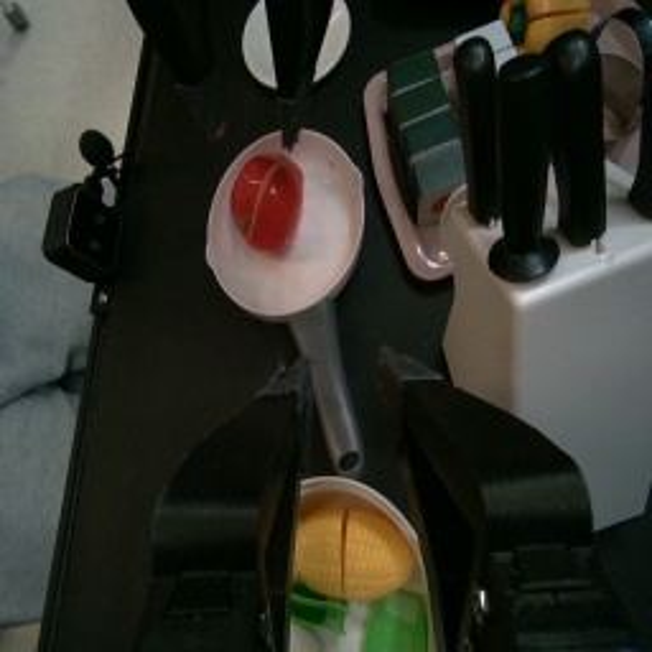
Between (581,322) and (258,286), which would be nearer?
(581,322)

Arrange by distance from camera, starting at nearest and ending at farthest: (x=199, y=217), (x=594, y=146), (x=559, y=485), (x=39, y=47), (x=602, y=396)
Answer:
(x=559, y=485) < (x=594, y=146) < (x=602, y=396) < (x=199, y=217) < (x=39, y=47)

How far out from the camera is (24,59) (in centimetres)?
113.4

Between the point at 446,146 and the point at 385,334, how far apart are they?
0.10 metres

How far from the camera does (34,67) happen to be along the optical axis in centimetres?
111.7

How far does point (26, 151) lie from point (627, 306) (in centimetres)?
128.3

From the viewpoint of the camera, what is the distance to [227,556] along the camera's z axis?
70 millimetres

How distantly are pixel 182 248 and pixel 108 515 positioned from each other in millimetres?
155

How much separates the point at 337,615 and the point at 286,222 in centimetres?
18.9

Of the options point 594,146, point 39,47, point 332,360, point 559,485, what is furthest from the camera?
point 39,47

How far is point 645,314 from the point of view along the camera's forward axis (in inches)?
5.99

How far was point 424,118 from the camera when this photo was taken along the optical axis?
28.1 centimetres

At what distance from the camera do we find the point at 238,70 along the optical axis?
369 mm

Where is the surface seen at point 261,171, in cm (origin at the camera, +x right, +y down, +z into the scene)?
(-4.4, -7.9, 27.2)

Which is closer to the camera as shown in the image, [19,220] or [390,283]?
[390,283]

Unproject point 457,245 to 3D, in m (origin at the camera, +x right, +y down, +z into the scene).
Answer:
(0.062, -0.029, 0.189)

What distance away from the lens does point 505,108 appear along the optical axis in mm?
117

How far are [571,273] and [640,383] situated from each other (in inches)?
2.52

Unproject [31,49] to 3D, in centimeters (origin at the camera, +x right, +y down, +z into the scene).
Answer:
(-84.6, -60.0, 114.2)

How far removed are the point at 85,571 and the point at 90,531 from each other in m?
0.02

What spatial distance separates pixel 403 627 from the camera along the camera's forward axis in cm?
22.6

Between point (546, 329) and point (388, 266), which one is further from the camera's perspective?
point (388, 266)

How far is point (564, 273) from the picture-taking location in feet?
0.47
